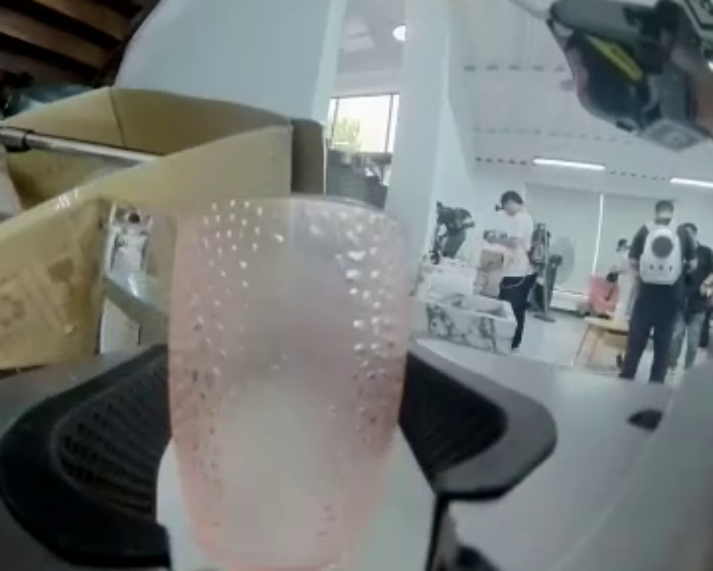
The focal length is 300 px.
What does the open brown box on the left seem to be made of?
It seems to be made of cardboard.

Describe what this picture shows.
A translucent pink cup with a bumpy surface sits between black gripper fingers, with an open box on the left and several people standing in a bright white room behind.

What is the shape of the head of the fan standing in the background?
Round

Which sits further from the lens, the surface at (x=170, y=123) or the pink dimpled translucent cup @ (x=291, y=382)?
surface at (x=170, y=123)

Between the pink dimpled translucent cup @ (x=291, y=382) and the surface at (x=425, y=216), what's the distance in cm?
153.6

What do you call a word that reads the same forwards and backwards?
A palindrome

